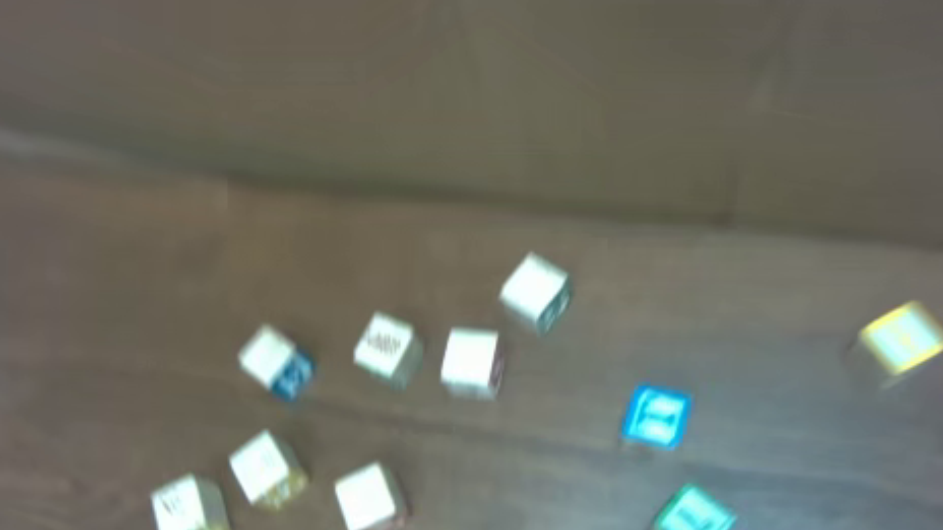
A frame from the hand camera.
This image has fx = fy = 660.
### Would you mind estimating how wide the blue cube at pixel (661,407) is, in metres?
0.031 m

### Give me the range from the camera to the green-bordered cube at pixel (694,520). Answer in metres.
0.332 m

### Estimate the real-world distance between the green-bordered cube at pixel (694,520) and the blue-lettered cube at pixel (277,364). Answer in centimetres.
26.5 cm

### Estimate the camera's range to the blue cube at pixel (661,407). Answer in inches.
14.1 in

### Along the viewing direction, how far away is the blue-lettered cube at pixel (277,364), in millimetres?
420 mm

